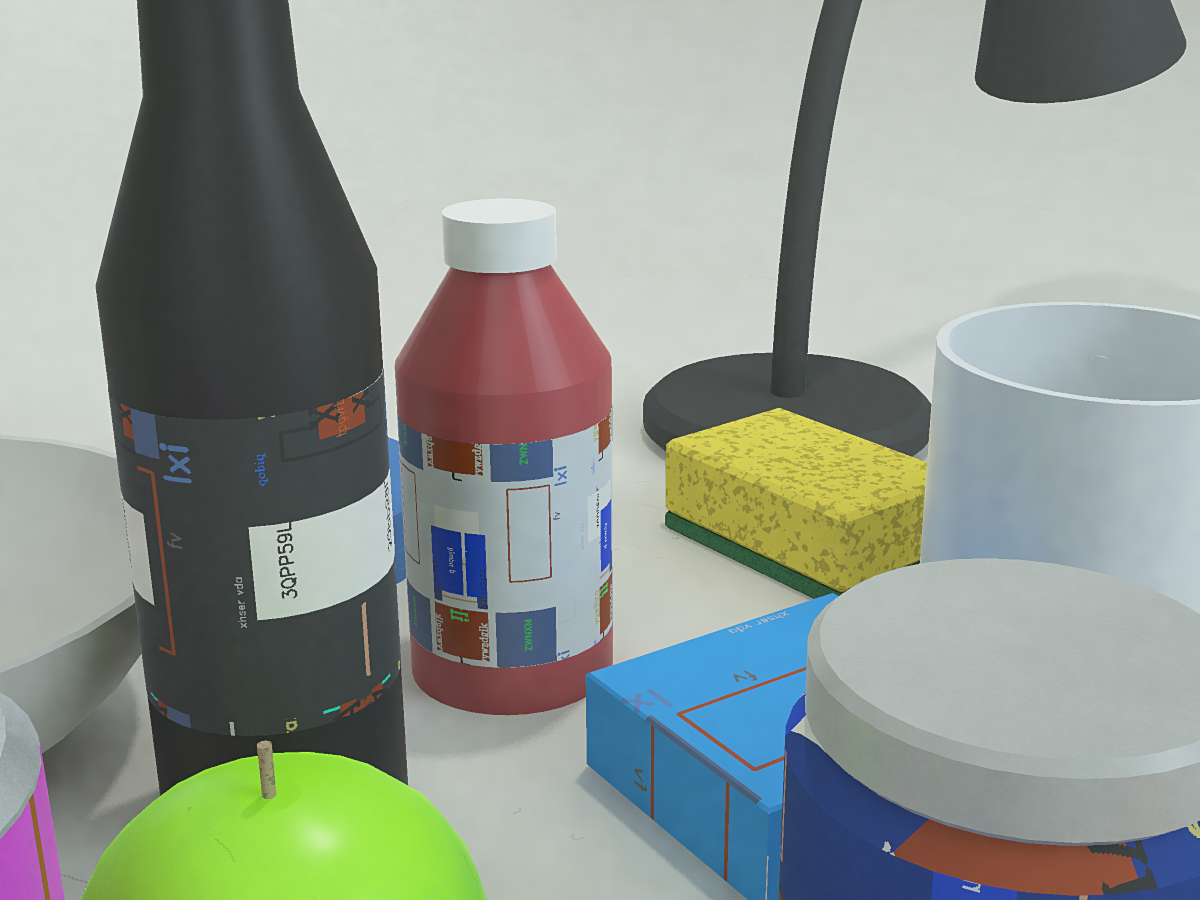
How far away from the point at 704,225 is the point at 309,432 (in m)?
0.685

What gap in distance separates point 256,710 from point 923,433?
33.4cm

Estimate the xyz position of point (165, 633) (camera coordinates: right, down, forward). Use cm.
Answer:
(-9.6, 4.1, 34.6)

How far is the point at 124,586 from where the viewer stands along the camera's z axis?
1.475 ft

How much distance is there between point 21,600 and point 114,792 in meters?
0.095

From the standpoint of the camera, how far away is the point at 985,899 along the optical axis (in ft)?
0.767

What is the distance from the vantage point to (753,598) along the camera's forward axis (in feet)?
1.640

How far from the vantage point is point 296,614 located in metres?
0.341

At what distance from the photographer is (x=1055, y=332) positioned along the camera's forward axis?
0.457m

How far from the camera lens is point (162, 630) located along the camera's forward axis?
1.138 ft

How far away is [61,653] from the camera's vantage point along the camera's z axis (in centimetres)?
35.7

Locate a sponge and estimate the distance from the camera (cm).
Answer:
(797, 500), 49.4 cm

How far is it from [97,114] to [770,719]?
120.9cm

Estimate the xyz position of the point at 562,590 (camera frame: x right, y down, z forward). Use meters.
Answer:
(-0.010, 0.038, 0.425)

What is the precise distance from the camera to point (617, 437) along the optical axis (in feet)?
2.087

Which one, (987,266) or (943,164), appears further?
(943,164)

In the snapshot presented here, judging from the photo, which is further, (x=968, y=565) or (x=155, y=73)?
(x=155, y=73)

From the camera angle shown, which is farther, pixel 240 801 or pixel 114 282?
pixel 114 282
